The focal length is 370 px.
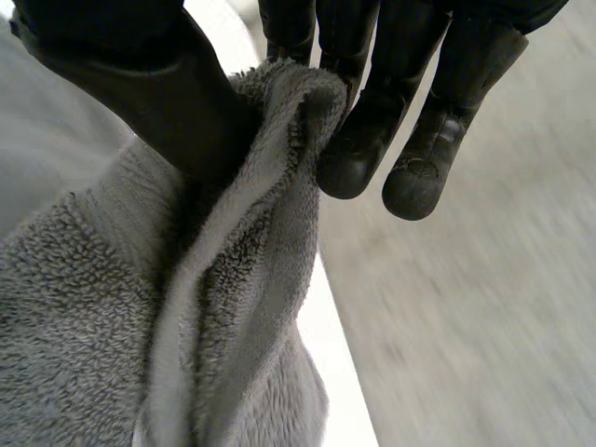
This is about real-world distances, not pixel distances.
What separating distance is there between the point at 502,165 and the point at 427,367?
0.326 meters

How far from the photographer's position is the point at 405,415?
56.0cm

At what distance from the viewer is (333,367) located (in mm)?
540

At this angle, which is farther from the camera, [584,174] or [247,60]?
[247,60]

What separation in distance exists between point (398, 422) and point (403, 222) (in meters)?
0.314

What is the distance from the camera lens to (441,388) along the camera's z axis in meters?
0.542

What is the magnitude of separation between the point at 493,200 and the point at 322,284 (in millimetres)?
296

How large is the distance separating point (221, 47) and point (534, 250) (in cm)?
59.1

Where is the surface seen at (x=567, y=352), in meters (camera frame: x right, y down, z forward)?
(0.360, 0.174, 0.479)

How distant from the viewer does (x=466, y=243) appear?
55.8 cm

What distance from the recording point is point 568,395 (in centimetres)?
47.1

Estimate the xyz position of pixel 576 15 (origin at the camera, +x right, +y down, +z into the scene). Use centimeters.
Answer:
(41.2, -30.0, 53.2)

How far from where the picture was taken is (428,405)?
0.547 metres

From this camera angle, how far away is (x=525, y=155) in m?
0.536

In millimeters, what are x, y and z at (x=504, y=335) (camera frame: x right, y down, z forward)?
(297, 164, 516)

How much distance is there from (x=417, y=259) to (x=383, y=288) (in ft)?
0.241

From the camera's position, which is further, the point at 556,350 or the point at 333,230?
the point at 333,230

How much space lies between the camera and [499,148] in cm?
55.4

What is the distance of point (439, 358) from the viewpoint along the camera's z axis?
1.808 feet

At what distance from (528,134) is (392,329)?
0.360 meters
